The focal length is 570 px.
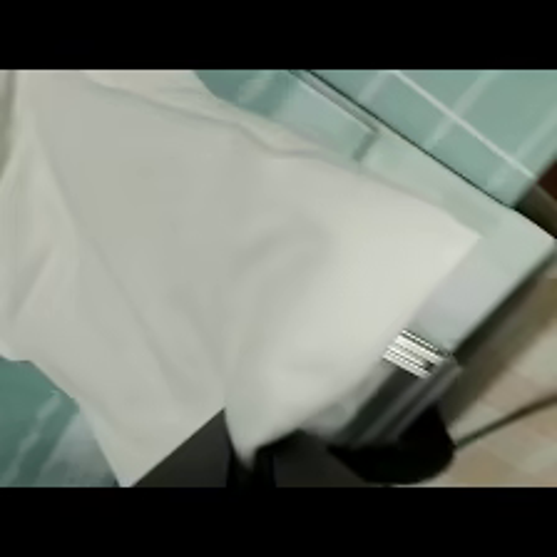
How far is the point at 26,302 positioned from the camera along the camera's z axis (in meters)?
0.368

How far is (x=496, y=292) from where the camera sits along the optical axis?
0.411 meters

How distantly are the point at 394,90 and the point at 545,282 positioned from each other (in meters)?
0.179

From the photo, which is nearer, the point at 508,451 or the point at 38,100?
the point at 38,100

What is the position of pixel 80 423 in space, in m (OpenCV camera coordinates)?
(-0.122, 0.087, 0.433)

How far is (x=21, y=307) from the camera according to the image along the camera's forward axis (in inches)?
14.54

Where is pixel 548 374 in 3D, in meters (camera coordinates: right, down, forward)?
(0.234, 0.049, 0.436)

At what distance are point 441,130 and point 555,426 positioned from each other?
0.847 feet

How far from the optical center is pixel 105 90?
33.1 centimetres

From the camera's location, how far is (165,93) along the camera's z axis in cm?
33.2

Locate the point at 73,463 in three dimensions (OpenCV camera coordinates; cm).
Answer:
(-13.2, 12.1, 44.8)

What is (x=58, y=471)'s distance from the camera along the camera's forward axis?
44.9cm

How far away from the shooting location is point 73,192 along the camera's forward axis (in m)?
0.350

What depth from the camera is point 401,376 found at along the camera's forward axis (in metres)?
0.417

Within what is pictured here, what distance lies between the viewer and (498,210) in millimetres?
386

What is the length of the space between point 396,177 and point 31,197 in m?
0.232

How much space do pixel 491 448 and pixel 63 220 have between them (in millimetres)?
372

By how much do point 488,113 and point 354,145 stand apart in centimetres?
8.6

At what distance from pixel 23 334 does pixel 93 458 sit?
0.416ft
